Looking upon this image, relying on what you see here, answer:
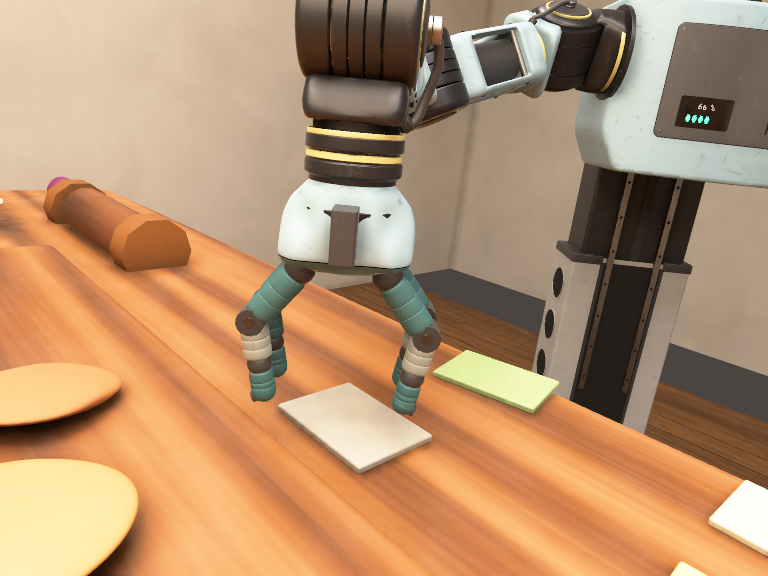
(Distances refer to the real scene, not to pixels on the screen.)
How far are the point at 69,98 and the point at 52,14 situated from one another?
0.305 metres

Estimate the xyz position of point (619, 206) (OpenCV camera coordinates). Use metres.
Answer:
(0.403, -0.139, 0.962)

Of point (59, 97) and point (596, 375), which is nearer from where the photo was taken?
point (596, 375)

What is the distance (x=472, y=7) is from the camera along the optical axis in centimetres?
375.7

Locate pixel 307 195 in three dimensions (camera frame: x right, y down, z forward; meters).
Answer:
(-0.045, -0.054, 0.329)

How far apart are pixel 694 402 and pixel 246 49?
8.830 feet

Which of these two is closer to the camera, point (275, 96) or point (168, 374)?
point (168, 374)

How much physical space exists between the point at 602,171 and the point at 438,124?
304.7 cm

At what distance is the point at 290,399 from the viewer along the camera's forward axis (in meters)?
0.439

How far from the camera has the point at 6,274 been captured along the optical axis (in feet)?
1.859

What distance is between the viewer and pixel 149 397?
373 mm

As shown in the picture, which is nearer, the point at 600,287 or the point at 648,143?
the point at 648,143

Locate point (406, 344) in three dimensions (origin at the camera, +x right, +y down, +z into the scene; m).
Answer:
(0.016, 0.039, 0.390)

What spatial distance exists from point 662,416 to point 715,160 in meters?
1.952

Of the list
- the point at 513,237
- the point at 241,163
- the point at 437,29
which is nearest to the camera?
the point at 437,29

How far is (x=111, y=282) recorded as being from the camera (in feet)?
2.129

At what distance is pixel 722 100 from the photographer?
2.411 feet

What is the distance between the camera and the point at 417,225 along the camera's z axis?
13.132 ft

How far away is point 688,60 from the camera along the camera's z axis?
72.7cm

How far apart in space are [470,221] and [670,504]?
3948 millimetres

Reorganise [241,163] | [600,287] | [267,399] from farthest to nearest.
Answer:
[241,163] > [600,287] > [267,399]

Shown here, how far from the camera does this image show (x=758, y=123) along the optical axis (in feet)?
2.440

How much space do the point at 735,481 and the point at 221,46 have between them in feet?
9.103
